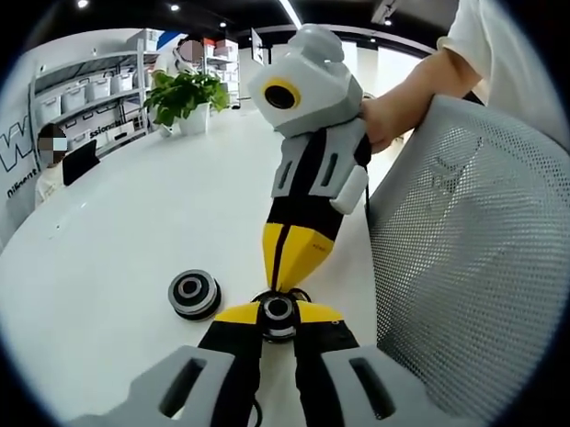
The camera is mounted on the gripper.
(1) Pixel <171, 294> to pixel <271, 225>, how far? Give it in centimetres. Roughly is fine. Use a full sentence.
Solution: Measured in 3D, the distance from pixel <171, 294> to pixel <271, 225> is 10 centimetres.
(2) please estimate depth for pixel <444, 213>
Give it in centimetres. Roughly is fine. Use a full sentence.
Solution: The depth of pixel <444, 213> is 13 centimetres.
(3) I'd like the distance from the camera to pixel <449, 167>. Give it in centimetres. Roughly is fine. Use a full sentence.
Solution: The z-distance from the camera to pixel <449, 167> is 13 centimetres.
(4) pixel <383, 82> further from lens than pixel <271, 225>
Reply YES or NO.
Solution: YES.
